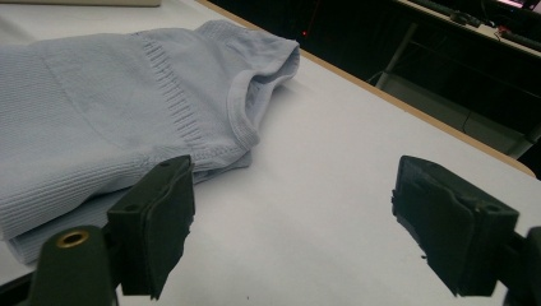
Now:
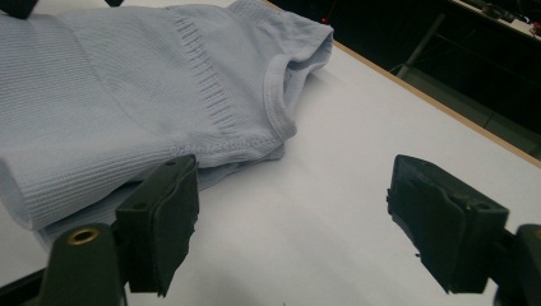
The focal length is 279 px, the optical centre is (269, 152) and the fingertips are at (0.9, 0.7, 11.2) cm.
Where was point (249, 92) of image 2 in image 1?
[214, 106]
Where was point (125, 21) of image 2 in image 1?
[95, 47]
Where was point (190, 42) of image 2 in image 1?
[158, 64]
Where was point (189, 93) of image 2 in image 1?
[157, 110]
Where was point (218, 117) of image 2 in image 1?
[185, 131]
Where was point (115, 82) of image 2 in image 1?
[86, 103]
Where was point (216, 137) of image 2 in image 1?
[181, 148]
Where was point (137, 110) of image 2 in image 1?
[106, 127]
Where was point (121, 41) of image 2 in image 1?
[92, 66]
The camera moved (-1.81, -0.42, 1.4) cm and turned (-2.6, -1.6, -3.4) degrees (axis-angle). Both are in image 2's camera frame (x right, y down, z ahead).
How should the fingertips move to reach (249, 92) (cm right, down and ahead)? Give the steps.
Same point in image 1: (214, 106)
Lens distortion: small
Without the rotation = (214, 106) rotated by (2.6, 1.6, 3.4) degrees = (225, 90)
Parallax in x = 225 − 249 = -24 px
Pixels from centre = 225 − 269 = -44 px
Depth = (focal length × move right − pixels from centre × move ahead) ÷ parallax = (279 × (-1.81) − (-44) × 1.4) ÷ (-24) = (-504.99 − (-61.6)) ÷ (-24) = -443.39 ÷ (-24) = 18.5 cm
Right of the camera = (x − centre x) × depth ÷ focal length = (249 − 269) × 18.5 ÷ 279 = -1.3 cm
Down from the camera = (y − centre y) × depth ÷ focal length = (92 − 152) × 18.5 ÷ 279 = -4.0 cm
Offset = (right, down, depth) − fingertips = (-1.3, -4.0, 18.5) − (0.9, 0.7, 11.2) = (-2.2, -4.7, 7.3) cm
Is that point where the fingertips would close? no
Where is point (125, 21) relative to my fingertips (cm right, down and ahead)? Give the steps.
Same point in image 1: (95, 47)
Lens distortion: small
Without the rotation = (95, 47) rotated by (2.6, 1.6, 3.4) degrees = (109, 24)
Parallax in x = 109 − 125 = -16 px
Pixels from centre = 109 − 269 = -160 px
Depth = (focal length × move right − pixels from centre × move ahead) ÷ parallax = (279 × (-1.81) − (-160) × 1.4) ÷ (-16) = (-504.99 − (-224)) ÷ (-16) = -280.99 ÷ (-16) = 17.6 cm
Right of the camera ≈ -9.2 cm
Down from the camera ≈ -8.4 cm
Offset = (right, down, depth) − fingertips = (-9.2, -8.4, 17.6) − (0.9, 0.7, 11.2) = (-10.1, -9.1, 6.4) cm
Is that point where the fingertips would close? no
